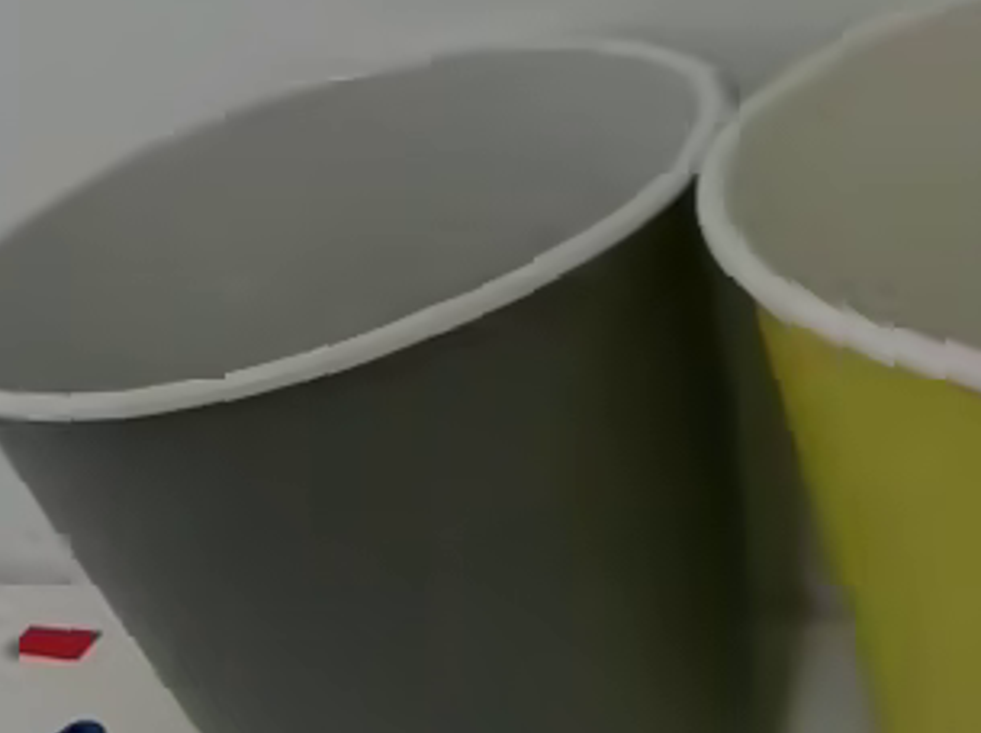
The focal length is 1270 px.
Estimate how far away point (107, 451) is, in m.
0.249
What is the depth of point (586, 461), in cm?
27.3
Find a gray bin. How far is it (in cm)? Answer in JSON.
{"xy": [432, 467], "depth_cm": 25.4}
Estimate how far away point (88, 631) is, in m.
0.584
